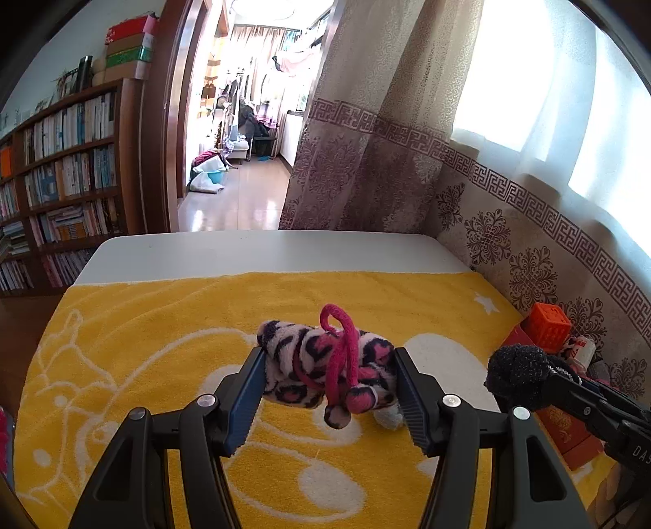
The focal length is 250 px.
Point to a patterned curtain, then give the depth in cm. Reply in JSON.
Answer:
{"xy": [529, 228], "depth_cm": 36.8}

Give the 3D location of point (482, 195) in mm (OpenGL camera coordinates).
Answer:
(327, 196, -438)

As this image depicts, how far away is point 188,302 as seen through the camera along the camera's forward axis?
0.264 m

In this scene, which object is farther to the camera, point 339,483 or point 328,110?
point 328,110

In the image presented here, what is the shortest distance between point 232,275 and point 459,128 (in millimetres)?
613

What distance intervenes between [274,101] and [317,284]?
4.037 meters

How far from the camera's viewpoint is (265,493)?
5.26 inches

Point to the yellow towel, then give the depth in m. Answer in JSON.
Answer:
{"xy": [163, 346], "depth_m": 0.213}

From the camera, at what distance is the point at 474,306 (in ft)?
1.262

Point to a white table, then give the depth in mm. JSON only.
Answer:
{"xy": [261, 248], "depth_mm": 409}

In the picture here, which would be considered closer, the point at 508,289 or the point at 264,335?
the point at 264,335

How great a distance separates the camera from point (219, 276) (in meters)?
0.324

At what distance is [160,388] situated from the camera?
6.99 inches

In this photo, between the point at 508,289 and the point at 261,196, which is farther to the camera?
the point at 261,196

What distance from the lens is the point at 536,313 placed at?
26.0cm

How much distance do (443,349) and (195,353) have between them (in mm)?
293

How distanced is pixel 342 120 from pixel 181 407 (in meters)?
0.472

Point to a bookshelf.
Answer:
(61, 183)

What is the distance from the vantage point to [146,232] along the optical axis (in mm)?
1116

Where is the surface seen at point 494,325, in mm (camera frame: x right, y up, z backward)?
(280, -66, -354)

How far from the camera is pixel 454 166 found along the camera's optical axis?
1.724 ft
